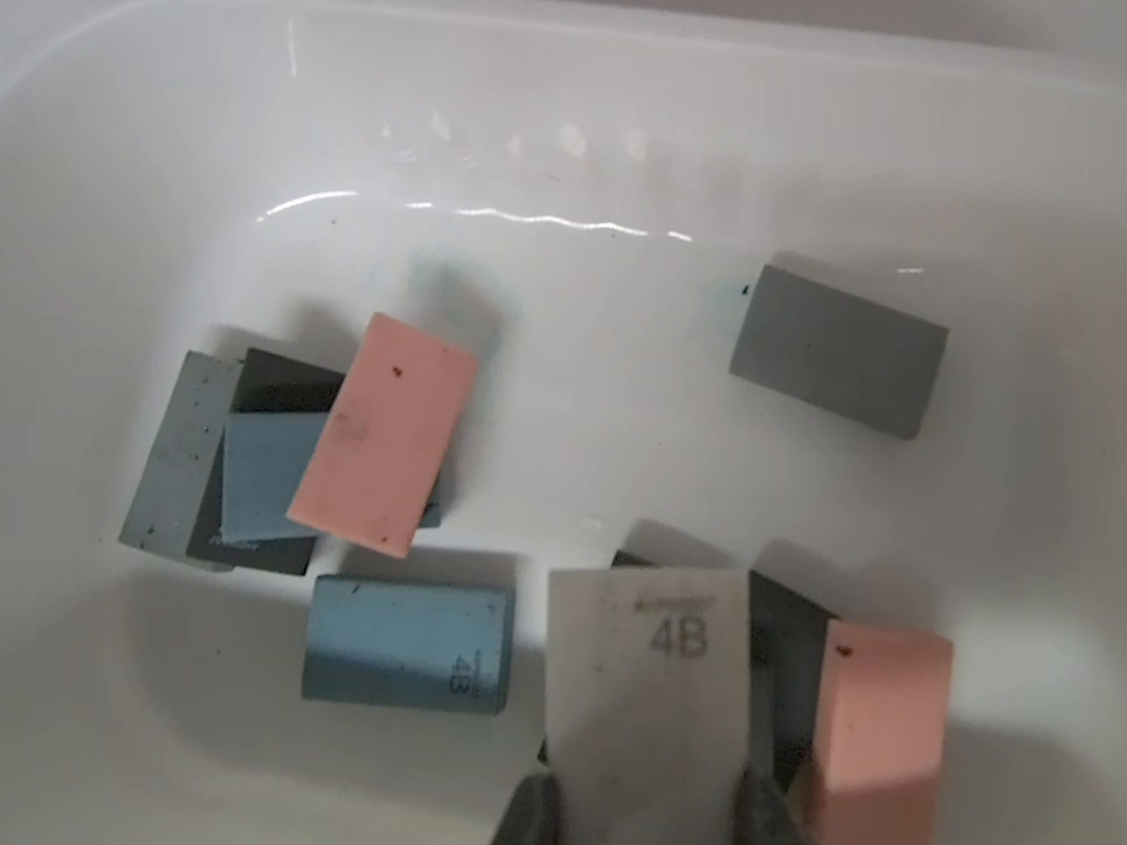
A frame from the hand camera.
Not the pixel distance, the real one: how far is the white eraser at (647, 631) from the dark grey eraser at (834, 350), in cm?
Roughly 10.3 cm in a straight line.
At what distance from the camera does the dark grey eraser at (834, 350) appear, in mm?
About 182 mm.
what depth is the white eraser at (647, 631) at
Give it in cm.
It's roughly 9.6 cm from the lens.
